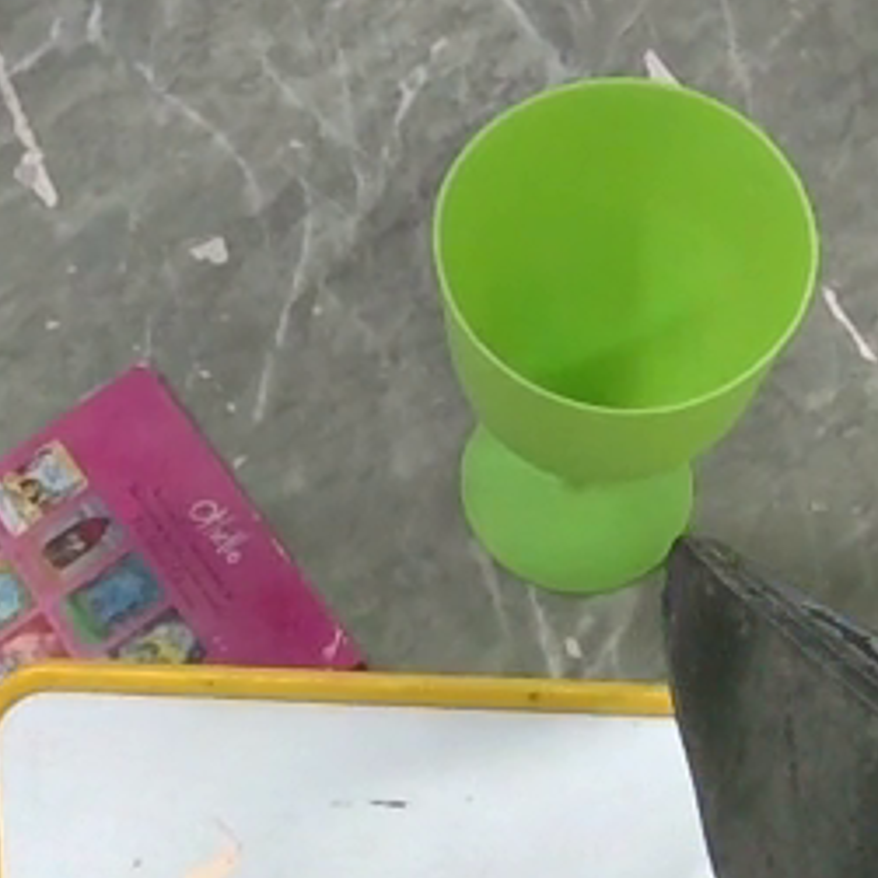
If the robot picked up the pink booklet, which way would it have to carry it in the image to reach the green cup, down or up?
Up
Estimate the width of the green cup: is it below 5 centimetres? Yes or no?
No
I'm trying to figure out the layout here. Is the green cup on the left or the right of the pink booklet in the photo?
Right
